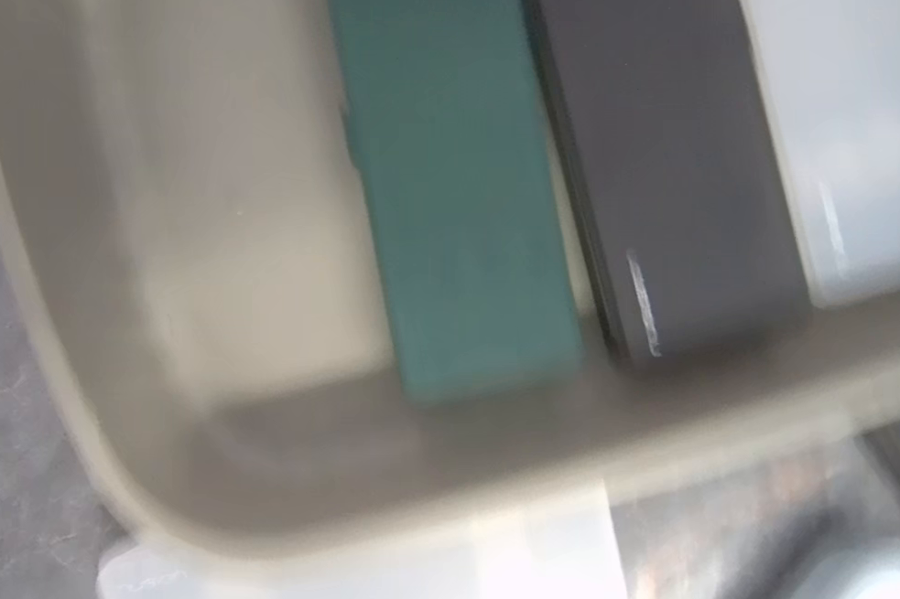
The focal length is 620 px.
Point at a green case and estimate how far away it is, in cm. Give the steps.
Position in the image: (444, 117)
Edge pixels: (346, 128), (538, 93)
Span in pixels = sqrt((538 - 346)^2 + (128 - 93)^2) = 195 px
True span ≈ 6.9 cm
Depth = focal length * true span / span in pixels = 620 * 6.9 / 195 = 21.9 cm
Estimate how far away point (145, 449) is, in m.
0.218
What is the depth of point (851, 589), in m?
0.232
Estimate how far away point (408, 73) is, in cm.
21.9
